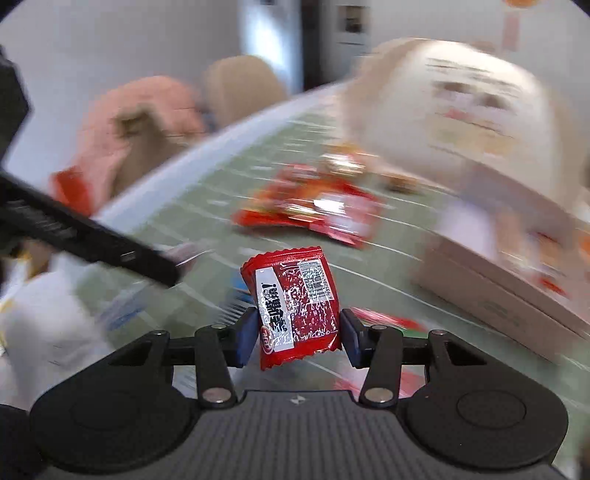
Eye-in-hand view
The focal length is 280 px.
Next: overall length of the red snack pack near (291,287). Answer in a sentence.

Measured end to end, the red snack pack near (291,287) is approximately 5 cm.

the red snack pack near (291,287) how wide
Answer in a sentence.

The red snack pack near (291,287) measures 4 cm across.

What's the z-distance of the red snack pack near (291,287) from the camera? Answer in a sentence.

The estimated depth of the red snack pack near (291,287) from the camera is 13 cm.

